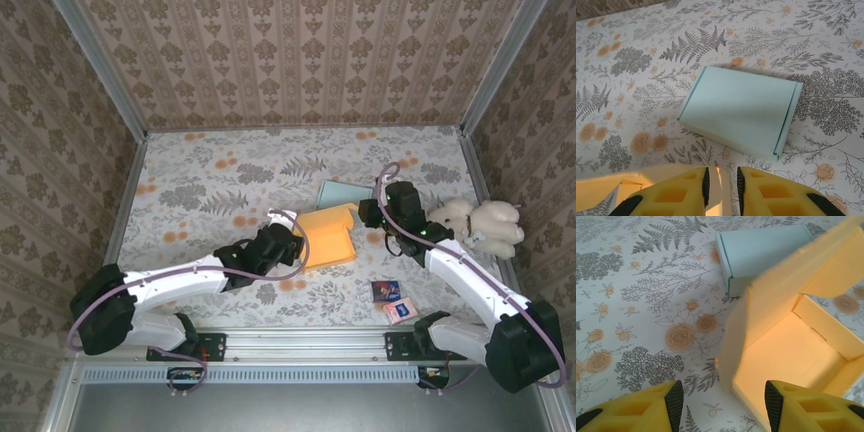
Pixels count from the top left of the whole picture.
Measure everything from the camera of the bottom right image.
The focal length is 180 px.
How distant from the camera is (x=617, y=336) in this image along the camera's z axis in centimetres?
24.0

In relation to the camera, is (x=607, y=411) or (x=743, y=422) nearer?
(x=607, y=411)

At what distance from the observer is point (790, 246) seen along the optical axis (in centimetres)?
27.0

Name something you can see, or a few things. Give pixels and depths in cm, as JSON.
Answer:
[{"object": "closed light-blue box", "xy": [760, 252], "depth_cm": 26.3}]

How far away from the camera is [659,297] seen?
0.272 m

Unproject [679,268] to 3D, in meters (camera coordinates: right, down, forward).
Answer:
(-0.073, -0.096, 0.301)

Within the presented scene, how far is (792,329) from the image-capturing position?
25.1 centimetres

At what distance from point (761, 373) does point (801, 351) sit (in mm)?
65

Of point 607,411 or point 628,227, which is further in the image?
point 628,227

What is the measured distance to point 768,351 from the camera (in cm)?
23.5

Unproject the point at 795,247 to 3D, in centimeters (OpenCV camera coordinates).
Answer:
(11.4, -11.9, 26.9)

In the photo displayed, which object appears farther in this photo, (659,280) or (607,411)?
(659,280)

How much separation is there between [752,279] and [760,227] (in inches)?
7.06

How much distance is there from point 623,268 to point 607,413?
0.299 metres

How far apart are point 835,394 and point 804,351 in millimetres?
63

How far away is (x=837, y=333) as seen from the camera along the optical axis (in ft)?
0.728

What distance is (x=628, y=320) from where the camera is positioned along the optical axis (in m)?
0.252

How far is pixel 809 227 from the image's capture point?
363 millimetres
